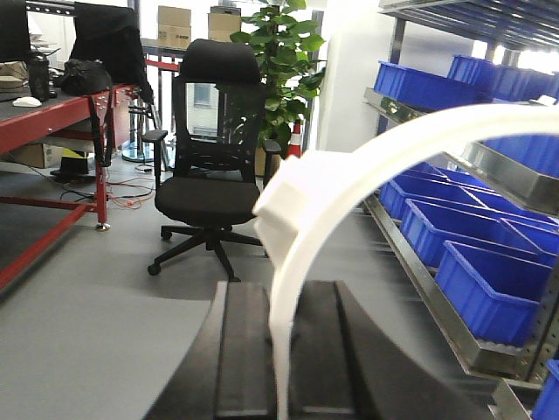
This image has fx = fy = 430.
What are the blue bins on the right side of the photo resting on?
The blue bins are resting on metal shelves.

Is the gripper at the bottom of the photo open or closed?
The gripper looks closed, with its dark fingers close together around the curved white piece.

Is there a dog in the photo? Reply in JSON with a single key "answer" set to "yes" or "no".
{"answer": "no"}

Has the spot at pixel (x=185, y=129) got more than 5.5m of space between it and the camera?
Nope.

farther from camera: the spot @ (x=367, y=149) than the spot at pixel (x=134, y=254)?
Nope.

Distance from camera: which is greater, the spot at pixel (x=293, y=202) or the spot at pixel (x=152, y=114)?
That would be the spot at pixel (x=152, y=114).

